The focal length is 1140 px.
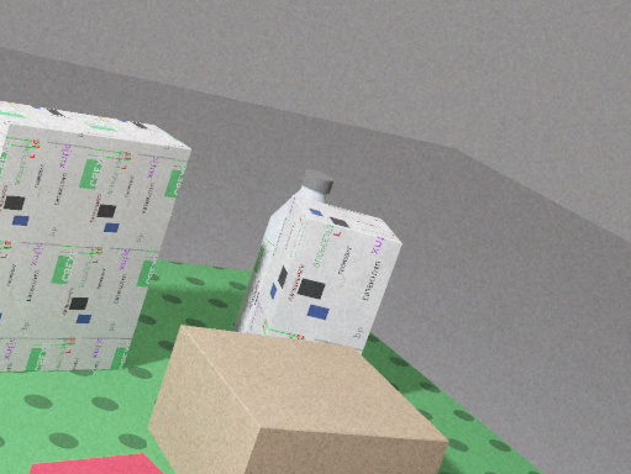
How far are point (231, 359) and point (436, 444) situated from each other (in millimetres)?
161

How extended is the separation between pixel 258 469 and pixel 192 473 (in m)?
0.078

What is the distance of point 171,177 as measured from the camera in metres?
0.927

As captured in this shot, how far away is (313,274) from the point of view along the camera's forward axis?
1007 millimetres

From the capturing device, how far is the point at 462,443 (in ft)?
3.525

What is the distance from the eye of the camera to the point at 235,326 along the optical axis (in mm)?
1136

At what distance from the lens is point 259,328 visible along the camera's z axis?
104.5 centimetres

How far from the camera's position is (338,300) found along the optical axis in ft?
3.350

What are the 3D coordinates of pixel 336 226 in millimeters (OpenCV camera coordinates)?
(18, -9, 997)

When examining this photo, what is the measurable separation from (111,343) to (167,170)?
6.18 inches

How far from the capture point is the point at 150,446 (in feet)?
2.845

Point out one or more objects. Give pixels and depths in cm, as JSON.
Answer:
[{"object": "box", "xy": [325, 275], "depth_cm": 101.0}]

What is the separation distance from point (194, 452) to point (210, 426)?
1.12 inches

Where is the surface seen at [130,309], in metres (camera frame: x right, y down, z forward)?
(-0.155, 0.061, 0.957)

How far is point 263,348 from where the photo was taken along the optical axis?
2.885 feet
